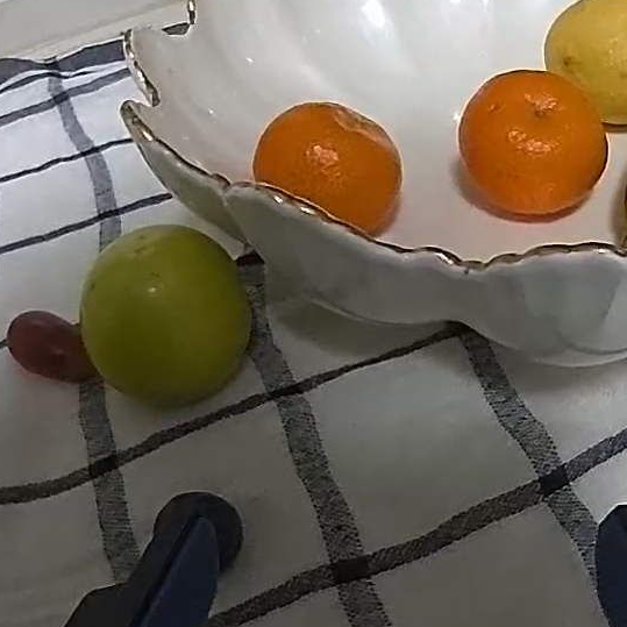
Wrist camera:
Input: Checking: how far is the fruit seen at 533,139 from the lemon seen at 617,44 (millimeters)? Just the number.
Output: 68
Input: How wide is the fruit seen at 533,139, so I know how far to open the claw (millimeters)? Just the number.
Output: 46
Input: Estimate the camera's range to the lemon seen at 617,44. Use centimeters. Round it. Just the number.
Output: 24
